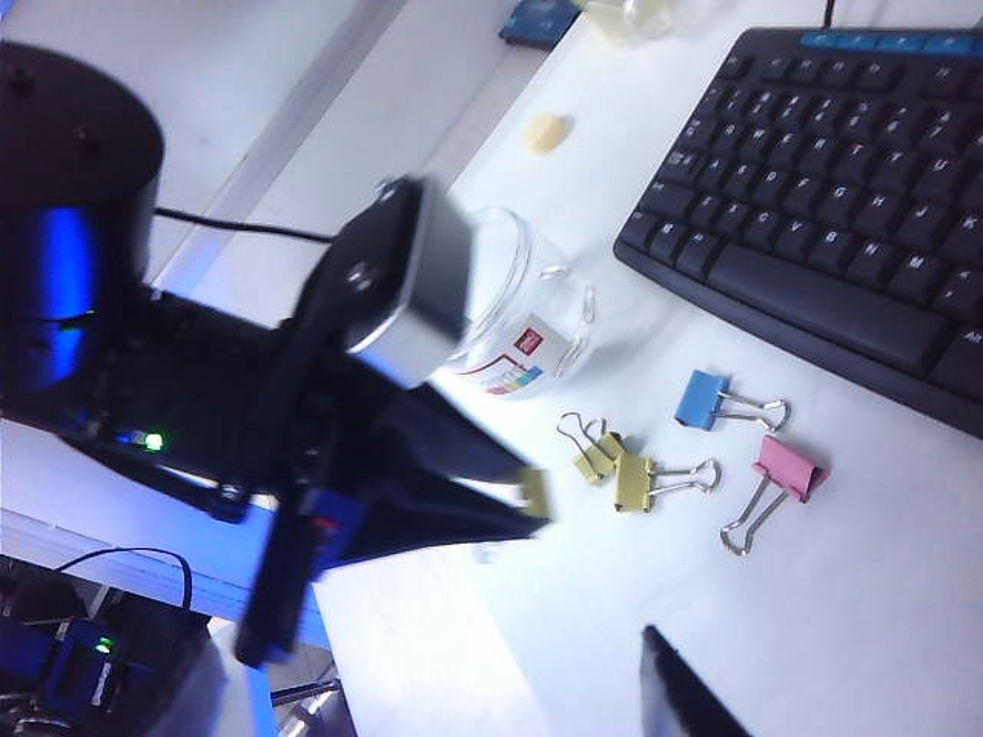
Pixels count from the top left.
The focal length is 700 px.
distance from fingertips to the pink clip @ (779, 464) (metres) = 0.221
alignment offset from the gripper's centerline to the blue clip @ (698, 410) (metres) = right 0.095 / down 0.103
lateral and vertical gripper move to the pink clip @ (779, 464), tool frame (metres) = right 0.118 / down 0.099
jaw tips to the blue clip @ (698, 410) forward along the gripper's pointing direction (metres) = 0.203
